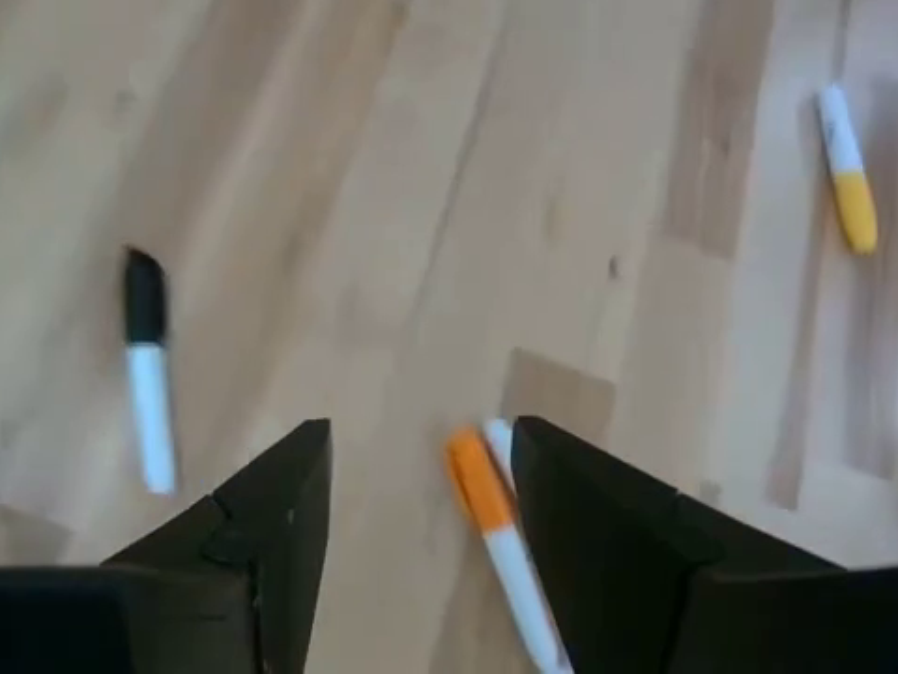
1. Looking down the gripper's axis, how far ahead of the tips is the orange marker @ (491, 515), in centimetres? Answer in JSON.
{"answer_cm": 8.9}
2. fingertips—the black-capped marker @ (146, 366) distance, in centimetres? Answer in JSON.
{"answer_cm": 13.7}
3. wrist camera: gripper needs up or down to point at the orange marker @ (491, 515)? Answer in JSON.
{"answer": "down"}
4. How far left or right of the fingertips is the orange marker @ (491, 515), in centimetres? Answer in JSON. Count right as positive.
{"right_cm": 3.3}
